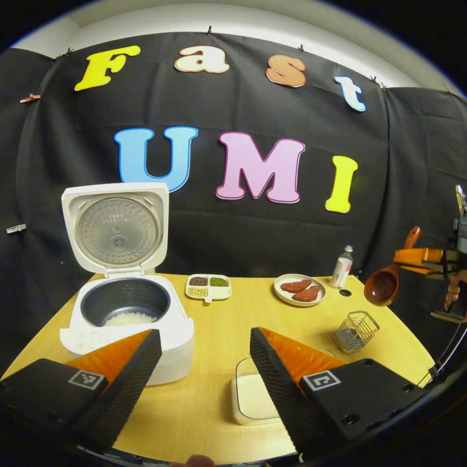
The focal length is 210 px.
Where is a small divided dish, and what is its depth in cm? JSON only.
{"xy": [203, 290], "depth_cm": 69.5}
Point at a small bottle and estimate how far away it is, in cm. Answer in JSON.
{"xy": [345, 260], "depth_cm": 67.6}
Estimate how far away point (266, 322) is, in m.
0.537
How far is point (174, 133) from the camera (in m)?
0.682
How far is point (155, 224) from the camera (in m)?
0.469
